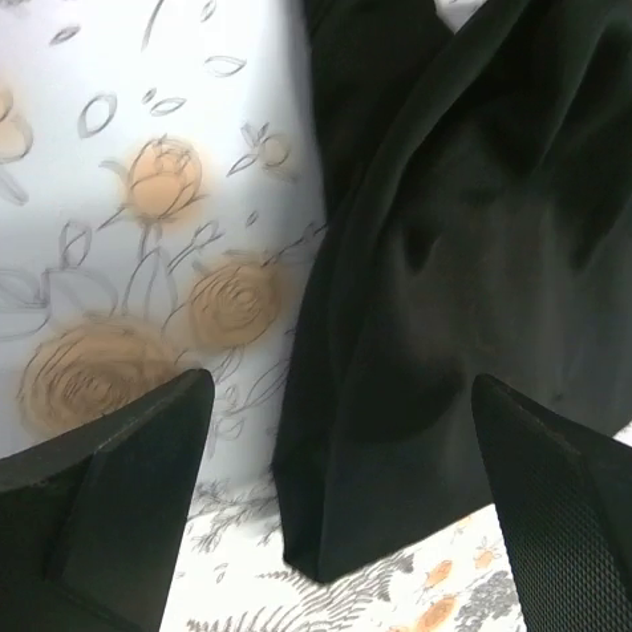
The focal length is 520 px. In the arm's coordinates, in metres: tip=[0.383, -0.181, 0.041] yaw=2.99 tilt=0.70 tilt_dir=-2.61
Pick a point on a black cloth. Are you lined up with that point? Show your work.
Black cloth: at (553, 179)
Going straight down, the gripper lands at: (337, 381)
Offset right in the picture ≈ 0.065 m
Offset up in the picture ≈ 0.052 m
Picture right, in the arm's axes = (cos(yaw), sin(yaw)) = (cos(2.99), sin(2.99)) = (-0.989, 0.151)
Picture up, in the arm's axes = (-sin(yaw), cos(yaw)) = (-0.151, -0.989)
Move = offset right * picture right + offset up * picture up = 0.065 * (-0.989, 0.151) + 0.052 * (-0.151, -0.989) = (-0.072, -0.042) m
Target = tip + move = (0.383, -0.181) + (-0.072, -0.042) = (0.311, -0.223) m
Length of the move = sqrt((-0.072)^2 + (-0.042)^2) = 0.083 m
Lined up (within 0.02 m)? 0.083 >= 0.02, so no
